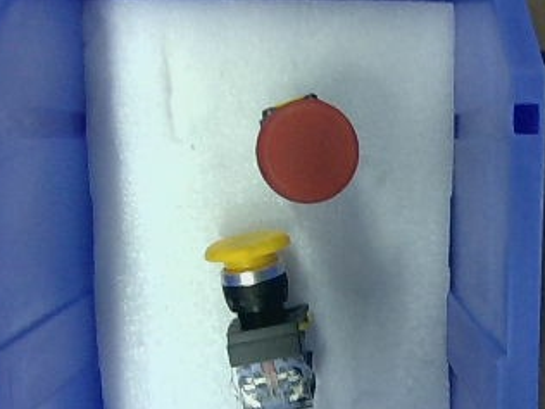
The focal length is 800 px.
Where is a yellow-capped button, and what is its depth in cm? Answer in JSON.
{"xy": [245, 252], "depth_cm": 34.1}
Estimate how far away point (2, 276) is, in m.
0.29
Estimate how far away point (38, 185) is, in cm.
32.2
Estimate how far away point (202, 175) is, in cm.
37.4
